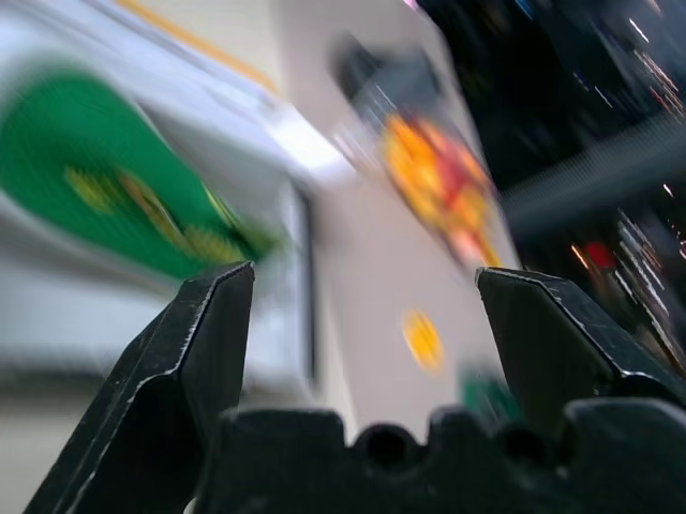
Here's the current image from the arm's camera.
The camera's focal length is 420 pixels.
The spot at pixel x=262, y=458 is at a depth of 0.05 metres.
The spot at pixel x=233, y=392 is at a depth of 0.08 metres.
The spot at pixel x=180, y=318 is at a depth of 0.07 metres.
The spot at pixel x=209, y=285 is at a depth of 0.08 metres.
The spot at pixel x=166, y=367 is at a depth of 0.06 metres.
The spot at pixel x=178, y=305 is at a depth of 0.07 metres.
